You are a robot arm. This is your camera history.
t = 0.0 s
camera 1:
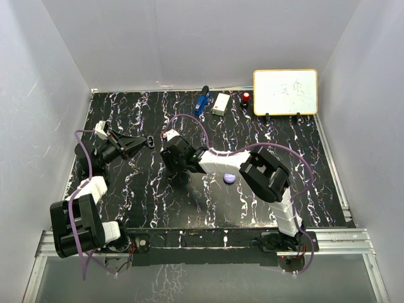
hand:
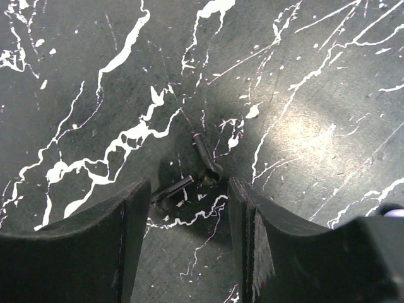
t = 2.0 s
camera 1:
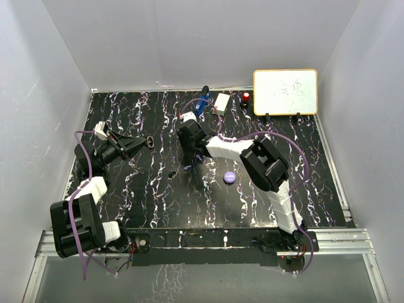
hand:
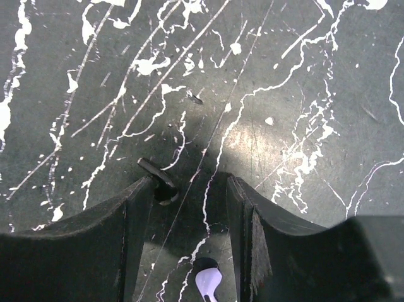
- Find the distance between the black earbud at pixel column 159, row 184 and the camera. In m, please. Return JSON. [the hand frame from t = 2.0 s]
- {"estimate_m": 0.156}
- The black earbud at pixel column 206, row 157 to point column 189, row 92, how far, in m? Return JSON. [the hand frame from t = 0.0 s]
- {"estimate_m": 0.043}
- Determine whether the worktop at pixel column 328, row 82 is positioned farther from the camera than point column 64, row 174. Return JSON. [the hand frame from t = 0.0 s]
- {"estimate": false}
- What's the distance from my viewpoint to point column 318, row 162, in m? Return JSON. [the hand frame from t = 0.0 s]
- {"estimate_m": 0.150}
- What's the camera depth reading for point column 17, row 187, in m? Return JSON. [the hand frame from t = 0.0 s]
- {"estimate_m": 0.191}
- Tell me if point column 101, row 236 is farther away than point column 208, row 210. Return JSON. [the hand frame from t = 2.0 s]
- {"estimate": false}
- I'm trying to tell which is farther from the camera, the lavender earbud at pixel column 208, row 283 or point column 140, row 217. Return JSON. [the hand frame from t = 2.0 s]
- {"estimate": "lavender earbud at pixel column 208, row 283"}
